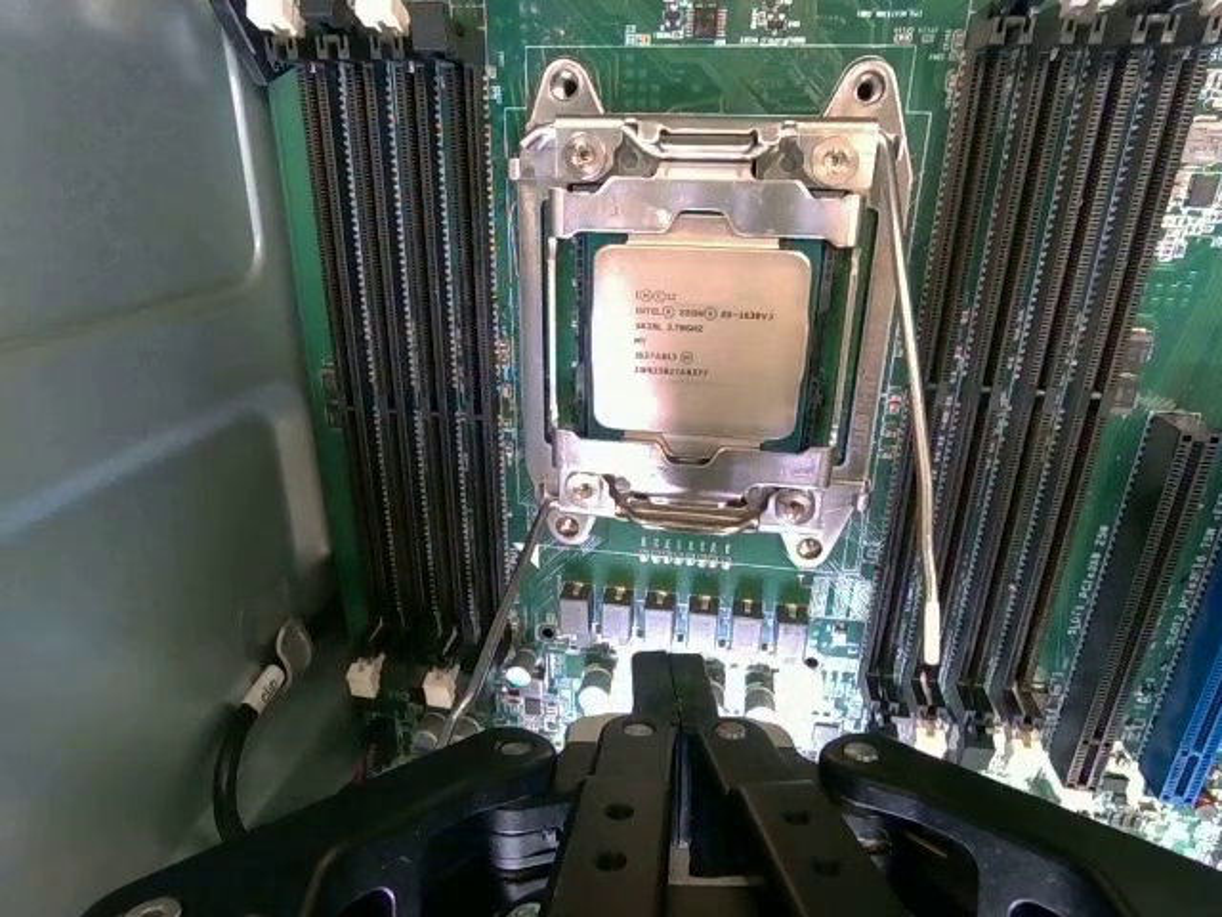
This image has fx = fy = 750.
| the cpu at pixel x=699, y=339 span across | 4.3 cm |
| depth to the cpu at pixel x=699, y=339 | 15.2 cm |
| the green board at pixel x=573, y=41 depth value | 14.2 cm |
